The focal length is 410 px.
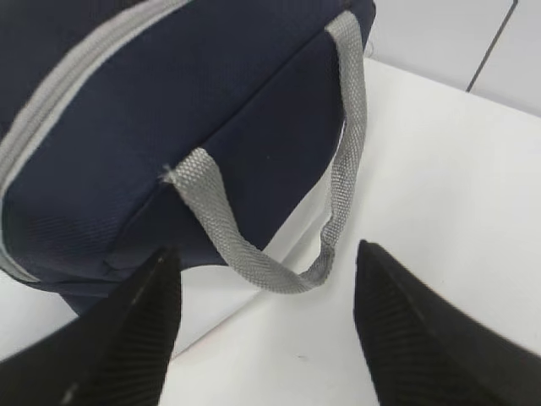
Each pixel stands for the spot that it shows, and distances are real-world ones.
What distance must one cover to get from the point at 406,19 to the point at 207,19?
0.330m

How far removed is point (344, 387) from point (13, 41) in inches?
10.89

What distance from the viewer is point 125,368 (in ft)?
0.252

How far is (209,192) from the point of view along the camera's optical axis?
157 mm

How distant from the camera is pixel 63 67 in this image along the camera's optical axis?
6.30 inches

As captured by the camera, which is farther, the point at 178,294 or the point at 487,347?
the point at 178,294

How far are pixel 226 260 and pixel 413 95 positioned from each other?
0.353 meters

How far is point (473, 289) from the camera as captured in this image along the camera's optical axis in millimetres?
331

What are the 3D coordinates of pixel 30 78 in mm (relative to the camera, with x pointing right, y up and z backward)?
(-93, 42, -160)

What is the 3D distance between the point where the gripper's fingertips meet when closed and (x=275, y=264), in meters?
0.087

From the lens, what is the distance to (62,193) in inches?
5.91

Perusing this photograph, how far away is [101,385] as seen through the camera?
0.066 m

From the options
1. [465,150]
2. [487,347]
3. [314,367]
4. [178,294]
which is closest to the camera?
[487,347]

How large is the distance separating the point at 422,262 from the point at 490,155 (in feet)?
0.486

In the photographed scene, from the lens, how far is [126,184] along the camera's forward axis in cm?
14.7

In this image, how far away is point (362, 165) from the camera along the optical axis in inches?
15.86

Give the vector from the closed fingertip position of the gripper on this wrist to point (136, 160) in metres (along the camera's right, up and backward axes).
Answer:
(-0.047, 0.035, -0.027)

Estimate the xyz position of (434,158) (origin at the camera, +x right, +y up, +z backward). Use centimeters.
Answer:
(15.9, 2.9, -40.9)

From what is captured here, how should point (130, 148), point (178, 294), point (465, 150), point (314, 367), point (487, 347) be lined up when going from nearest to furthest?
point (487, 347), point (178, 294), point (130, 148), point (314, 367), point (465, 150)

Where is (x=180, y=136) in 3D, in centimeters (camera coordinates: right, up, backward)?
(-3.4, 1.9, -15.2)

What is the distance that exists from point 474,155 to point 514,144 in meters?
0.046

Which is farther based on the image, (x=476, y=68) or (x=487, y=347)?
(x=476, y=68)

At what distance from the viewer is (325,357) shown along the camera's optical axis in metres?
0.298

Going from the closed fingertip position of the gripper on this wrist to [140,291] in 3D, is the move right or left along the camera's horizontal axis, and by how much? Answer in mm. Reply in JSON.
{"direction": "left", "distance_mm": 28}

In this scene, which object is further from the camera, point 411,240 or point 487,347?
point 411,240

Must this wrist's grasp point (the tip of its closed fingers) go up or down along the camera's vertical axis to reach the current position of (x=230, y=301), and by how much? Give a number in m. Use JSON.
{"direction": "down", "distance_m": 0.047}

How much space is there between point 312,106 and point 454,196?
234 mm
